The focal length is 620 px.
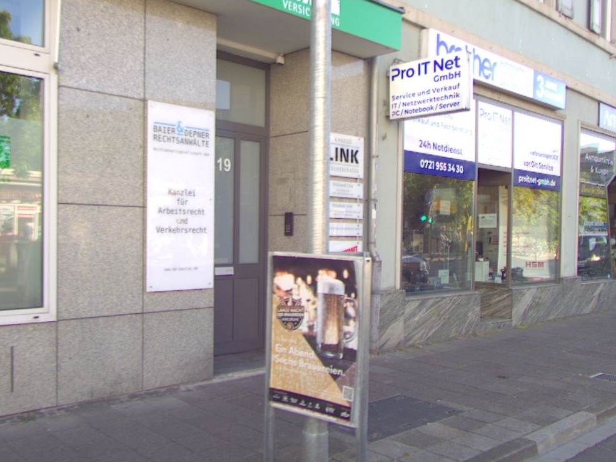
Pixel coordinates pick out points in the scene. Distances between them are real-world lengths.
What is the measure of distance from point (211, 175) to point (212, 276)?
1328mm

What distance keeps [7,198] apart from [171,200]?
1.39 meters

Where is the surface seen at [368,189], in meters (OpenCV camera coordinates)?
(0.67, -0.46, 7.29)

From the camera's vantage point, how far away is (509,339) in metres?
8.27

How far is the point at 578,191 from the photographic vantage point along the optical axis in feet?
37.6

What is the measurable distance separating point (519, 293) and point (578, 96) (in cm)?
384

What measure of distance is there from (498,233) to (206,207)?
7.27m

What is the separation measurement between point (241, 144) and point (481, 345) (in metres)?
3.77

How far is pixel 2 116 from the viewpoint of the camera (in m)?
4.26

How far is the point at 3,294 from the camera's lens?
4289mm

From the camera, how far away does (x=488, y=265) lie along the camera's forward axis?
10473 millimetres

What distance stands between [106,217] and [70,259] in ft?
1.44

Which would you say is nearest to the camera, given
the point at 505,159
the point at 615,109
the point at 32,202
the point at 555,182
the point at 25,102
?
the point at 32,202

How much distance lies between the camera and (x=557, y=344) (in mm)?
8040

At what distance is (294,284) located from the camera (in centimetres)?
360

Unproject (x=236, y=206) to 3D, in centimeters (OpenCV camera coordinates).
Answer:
(-80, -26, 677)

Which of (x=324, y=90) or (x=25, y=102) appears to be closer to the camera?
(x=324, y=90)

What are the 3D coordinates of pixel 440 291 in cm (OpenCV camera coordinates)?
(170, 76, 829)

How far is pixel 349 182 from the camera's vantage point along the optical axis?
22.9 ft

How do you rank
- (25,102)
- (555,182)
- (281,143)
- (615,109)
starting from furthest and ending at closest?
(615,109) → (555,182) → (281,143) → (25,102)

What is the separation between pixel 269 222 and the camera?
278 inches

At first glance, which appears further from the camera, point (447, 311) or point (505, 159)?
point (505, 159)

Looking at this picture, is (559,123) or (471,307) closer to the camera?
(471,307)
